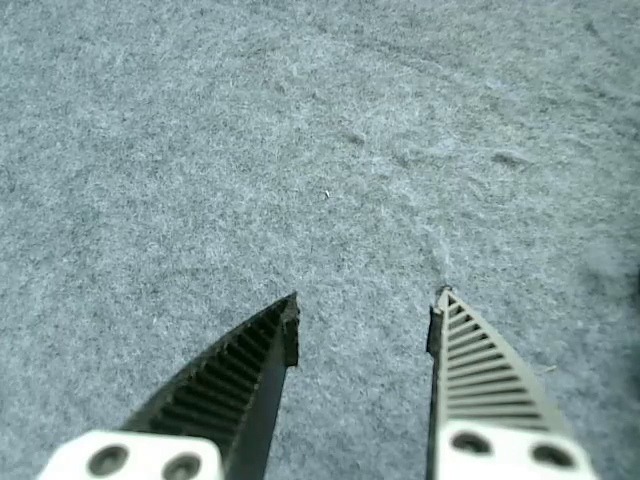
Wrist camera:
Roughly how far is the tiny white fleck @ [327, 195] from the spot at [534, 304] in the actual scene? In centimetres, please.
8.5 centimetres

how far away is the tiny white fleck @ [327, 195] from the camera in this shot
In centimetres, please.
18.1 centimetres

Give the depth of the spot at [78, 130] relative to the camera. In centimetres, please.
21.7 centimetres

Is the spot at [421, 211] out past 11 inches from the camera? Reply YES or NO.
NO

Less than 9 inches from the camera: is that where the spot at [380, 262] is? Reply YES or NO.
YES

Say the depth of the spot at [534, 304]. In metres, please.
0.153 metres

